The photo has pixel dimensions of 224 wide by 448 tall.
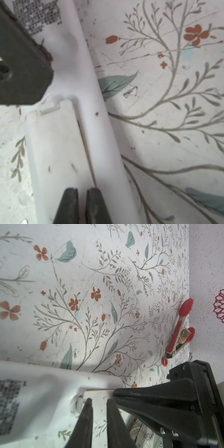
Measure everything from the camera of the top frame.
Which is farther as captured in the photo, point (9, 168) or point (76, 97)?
point (9, 168)

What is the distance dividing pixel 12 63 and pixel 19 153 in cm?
8.5

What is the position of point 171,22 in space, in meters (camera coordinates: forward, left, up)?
(0.139, -0.036, 0.053)

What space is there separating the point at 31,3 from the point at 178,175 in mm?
131

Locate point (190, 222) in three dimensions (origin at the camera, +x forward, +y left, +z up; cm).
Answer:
(12.1, -3.5, -4.7)

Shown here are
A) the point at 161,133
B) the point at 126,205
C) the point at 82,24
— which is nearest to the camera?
the point at 126,205

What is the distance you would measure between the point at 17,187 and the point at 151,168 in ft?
0.264

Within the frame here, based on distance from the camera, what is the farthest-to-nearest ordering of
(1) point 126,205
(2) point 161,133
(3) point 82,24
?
1. (3) point 82,24
2. (2) point 161,133
3. (1) point 126,205

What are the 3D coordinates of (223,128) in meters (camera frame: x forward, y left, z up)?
(0.125, -0.055, -0.006)

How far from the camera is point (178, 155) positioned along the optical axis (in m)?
0.126

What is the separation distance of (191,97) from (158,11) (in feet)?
0.181

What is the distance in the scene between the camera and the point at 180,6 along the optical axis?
0.139 metres

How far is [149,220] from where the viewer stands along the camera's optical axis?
12.4cm

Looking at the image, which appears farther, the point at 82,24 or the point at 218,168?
the point at 82,24

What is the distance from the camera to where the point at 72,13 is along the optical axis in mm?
134

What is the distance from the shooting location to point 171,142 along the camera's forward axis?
0.128 meters

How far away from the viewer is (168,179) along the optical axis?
0.412 ft

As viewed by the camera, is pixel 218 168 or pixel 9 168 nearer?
pixel 218 168

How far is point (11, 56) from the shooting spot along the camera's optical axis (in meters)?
0.071

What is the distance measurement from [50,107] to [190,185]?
0.258 ft

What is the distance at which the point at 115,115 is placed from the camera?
136 millimetres

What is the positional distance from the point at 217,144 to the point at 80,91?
7.3 cm

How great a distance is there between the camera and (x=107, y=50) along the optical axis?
5.67 inches
